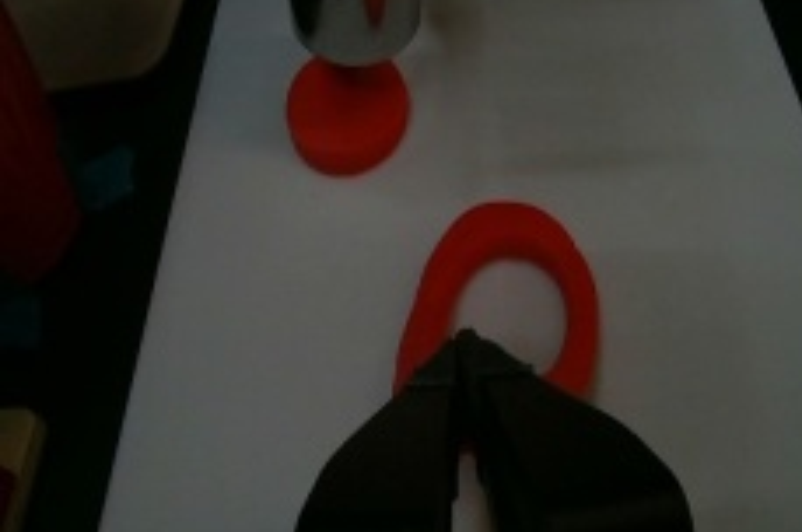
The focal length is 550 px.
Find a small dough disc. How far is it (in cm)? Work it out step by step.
Location: (351, 117)
Edge pixels: (288, 119), (408, 119)
Span in the image = 408 − 288 = 120 px
Physical span ≈ 5.0 cm
Depth = focal length × physical span ÷ span in the image = 550 × 5.0 ÷ 120 = 22.9 cm
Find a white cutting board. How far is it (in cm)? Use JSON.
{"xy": [719, 208], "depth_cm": 21.0}
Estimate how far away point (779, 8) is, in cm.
25.4
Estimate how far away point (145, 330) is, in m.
0.20
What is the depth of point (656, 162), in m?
0.22
